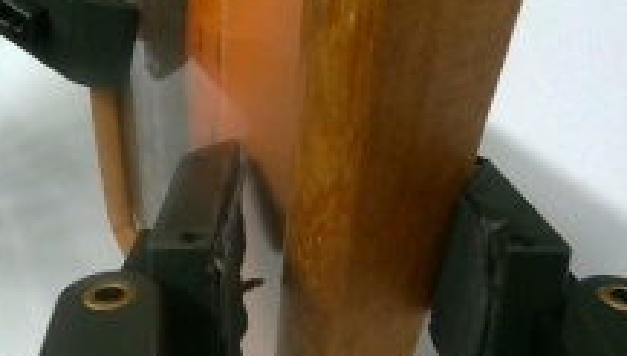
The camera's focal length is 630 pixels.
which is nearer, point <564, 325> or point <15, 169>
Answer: That's point <564, 325>.
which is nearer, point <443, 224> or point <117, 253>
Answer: That's point <443, 224>.
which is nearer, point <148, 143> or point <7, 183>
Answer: That's point <148, 143>.
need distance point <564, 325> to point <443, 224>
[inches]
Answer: 0.8 in
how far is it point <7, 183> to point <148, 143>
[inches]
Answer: That's roughly 6.5 in.
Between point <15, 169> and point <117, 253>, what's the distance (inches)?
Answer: I'd say 3.8 in.
